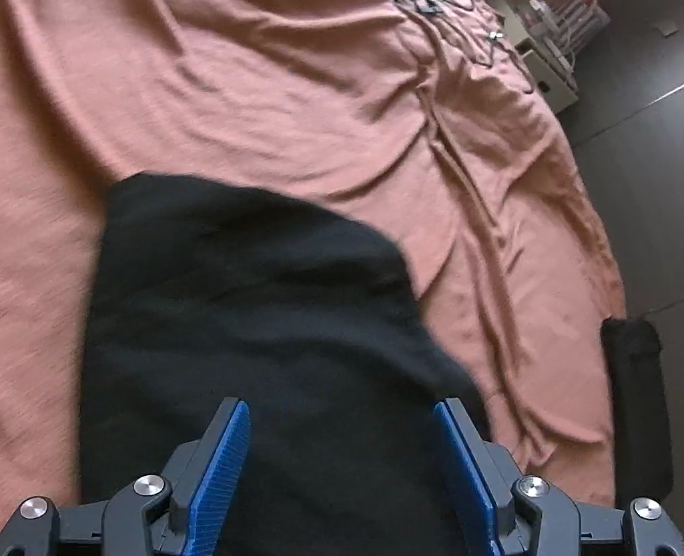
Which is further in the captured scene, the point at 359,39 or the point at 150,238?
the point at 359,39

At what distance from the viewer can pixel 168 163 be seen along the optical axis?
0.614 ft

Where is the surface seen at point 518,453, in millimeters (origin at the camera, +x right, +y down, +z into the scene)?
(129, 126, 258)

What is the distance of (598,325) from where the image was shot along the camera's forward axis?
1.473 ft

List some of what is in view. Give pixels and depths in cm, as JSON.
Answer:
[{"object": "rust-brown bedspread", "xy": [67, 103], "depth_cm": 15.4}, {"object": "black pants", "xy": [261, 343], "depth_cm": 15.7}]

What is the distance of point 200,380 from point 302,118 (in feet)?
0.61

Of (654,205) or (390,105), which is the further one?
(654,205)

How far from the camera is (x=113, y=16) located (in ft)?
0.62

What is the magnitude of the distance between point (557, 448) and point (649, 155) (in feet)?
4.44

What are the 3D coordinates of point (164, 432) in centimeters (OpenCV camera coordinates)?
(-6.3, 5.5, 12.9)

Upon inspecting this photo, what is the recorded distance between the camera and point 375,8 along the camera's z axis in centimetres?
32.8

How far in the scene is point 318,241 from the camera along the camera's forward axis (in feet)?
0.60

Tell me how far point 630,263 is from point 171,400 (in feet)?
4.92

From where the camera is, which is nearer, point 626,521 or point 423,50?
point 626,521

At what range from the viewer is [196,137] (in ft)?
0.67

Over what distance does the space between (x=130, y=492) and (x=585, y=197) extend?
2.108 feet

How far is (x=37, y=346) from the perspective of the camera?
12.6 cm

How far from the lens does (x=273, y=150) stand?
0.762 feet
